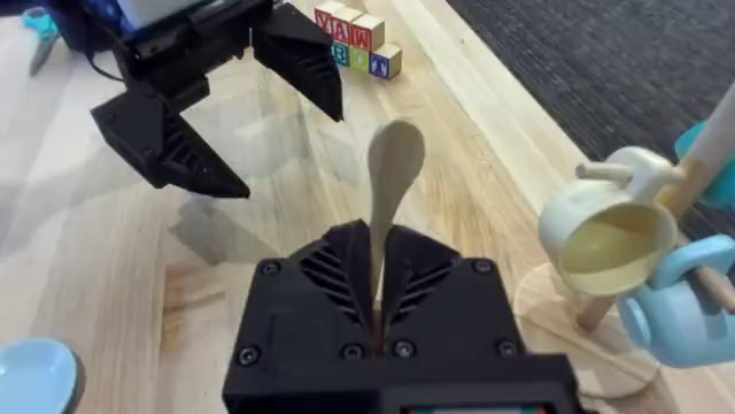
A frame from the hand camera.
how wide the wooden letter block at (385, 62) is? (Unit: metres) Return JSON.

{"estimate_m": 0.038}

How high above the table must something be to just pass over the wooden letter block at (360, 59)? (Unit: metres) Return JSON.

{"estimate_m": 0.024}

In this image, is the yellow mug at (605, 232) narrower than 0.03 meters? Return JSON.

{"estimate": false}

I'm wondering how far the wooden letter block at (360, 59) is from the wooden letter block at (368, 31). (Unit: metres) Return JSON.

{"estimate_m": 0.040}

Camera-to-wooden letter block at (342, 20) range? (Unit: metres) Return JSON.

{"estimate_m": 0.509}

